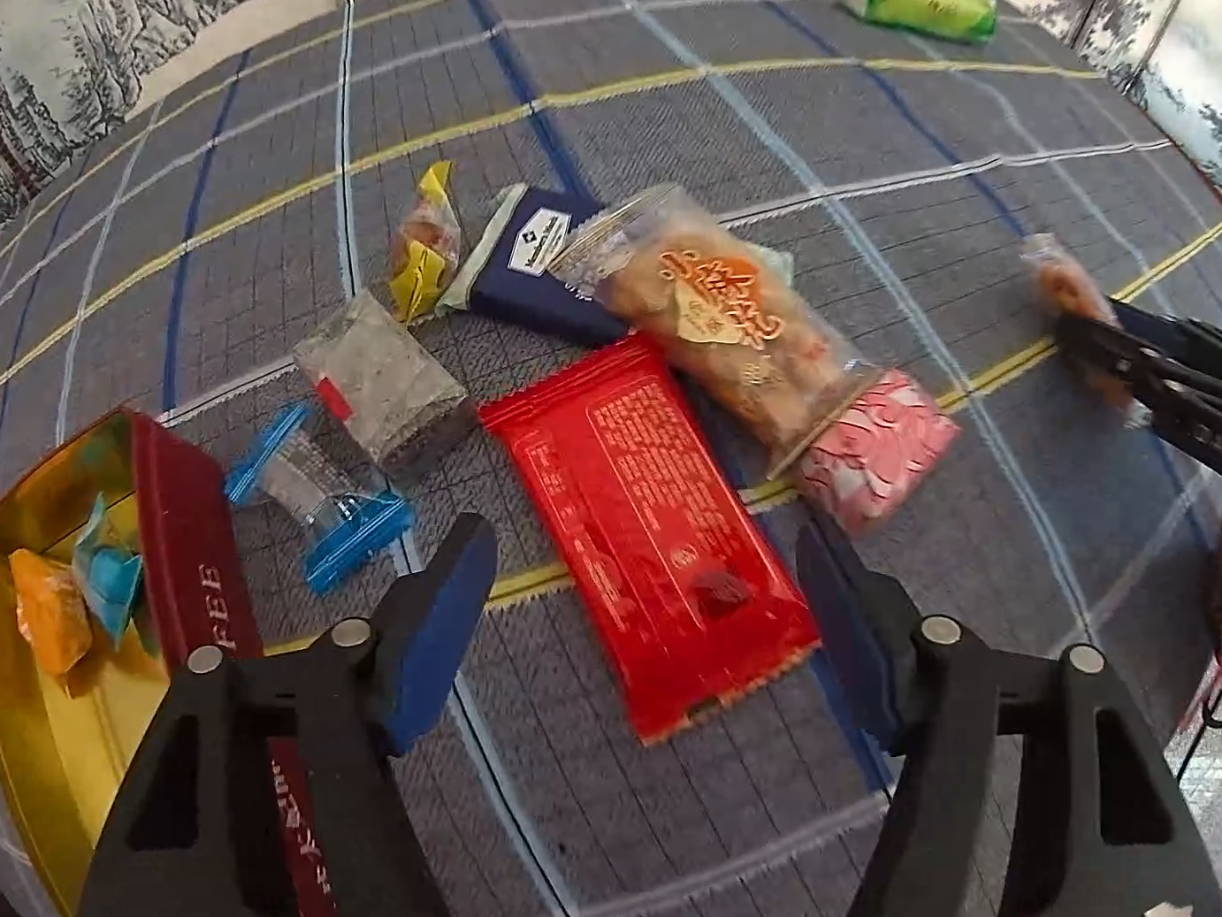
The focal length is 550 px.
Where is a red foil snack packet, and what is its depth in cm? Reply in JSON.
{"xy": [698, 613], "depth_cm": 13.5}
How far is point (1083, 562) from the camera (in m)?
0.154
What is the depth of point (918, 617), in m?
0.075
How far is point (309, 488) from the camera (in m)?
0.138
